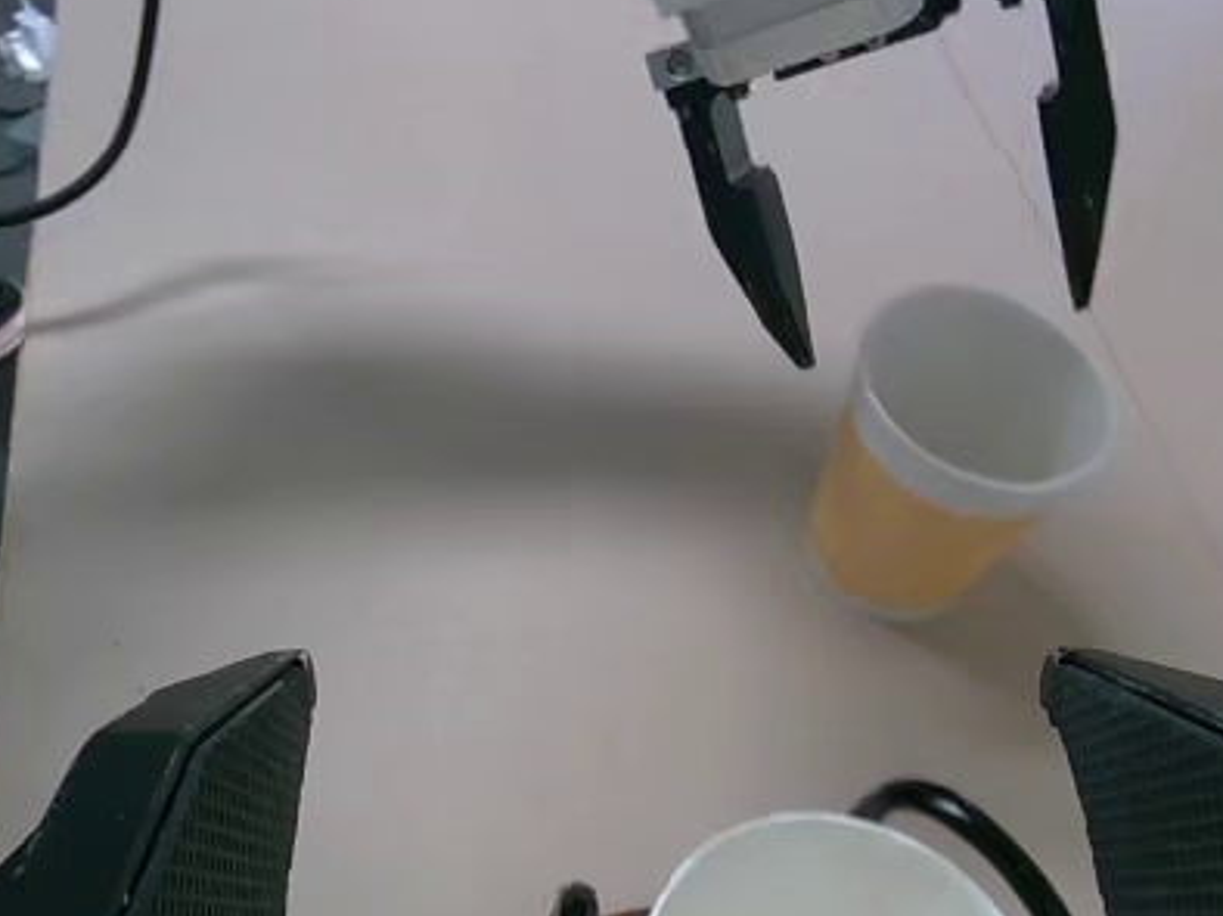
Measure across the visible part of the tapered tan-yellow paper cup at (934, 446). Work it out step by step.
Actual size ≈ 9.6 cm
Opposite edges: (821, 560), (1054, 327)
Size in the image = √((1054 - 821)² + (560 - 327)²) = 330 px
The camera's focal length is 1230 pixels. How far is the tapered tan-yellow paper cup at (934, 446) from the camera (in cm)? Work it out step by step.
Distance from the camera = focal length × actual size / size in the image = 1230 × 9.6 / 330 = 35.8 cm
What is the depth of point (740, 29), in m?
0.251
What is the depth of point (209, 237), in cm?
44.3
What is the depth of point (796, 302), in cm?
32.1
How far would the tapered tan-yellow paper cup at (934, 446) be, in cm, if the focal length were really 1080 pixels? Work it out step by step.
Distance from the camera = focal length × actual size / size in the image = 1080 × 9.6 / 330 = 31.4 cm
